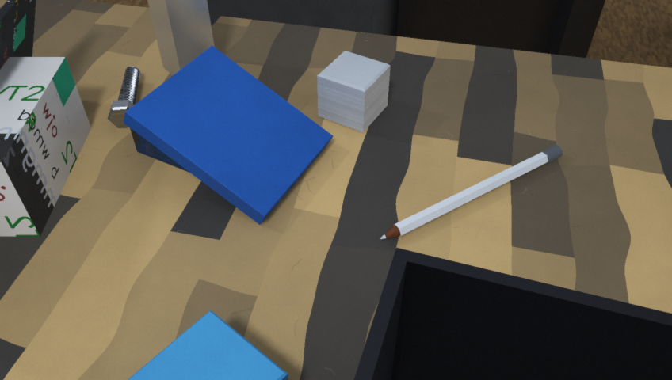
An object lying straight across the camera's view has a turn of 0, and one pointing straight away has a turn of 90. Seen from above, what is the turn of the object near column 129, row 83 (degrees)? 83
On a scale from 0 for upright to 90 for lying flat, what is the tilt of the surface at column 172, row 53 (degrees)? 1
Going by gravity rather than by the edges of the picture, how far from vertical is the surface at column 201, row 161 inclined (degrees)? 65
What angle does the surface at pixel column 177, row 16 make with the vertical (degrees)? 0
